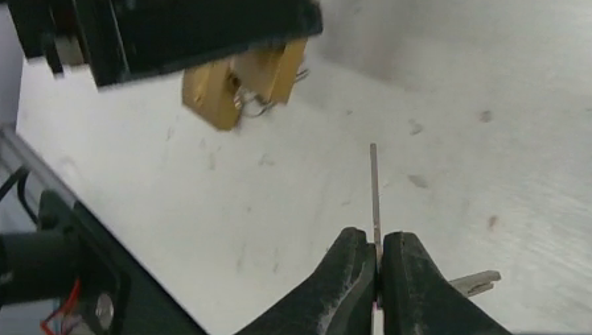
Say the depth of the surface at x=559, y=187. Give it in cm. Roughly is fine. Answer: ~20 cm
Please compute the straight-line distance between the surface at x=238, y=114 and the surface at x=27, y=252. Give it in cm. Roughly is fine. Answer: ~27 cm
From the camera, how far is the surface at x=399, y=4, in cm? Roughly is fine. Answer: ~26 cm
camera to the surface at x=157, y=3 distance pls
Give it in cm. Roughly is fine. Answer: ~20 cm
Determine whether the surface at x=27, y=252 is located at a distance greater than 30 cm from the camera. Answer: yes
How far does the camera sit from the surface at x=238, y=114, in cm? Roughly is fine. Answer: ~36 cm
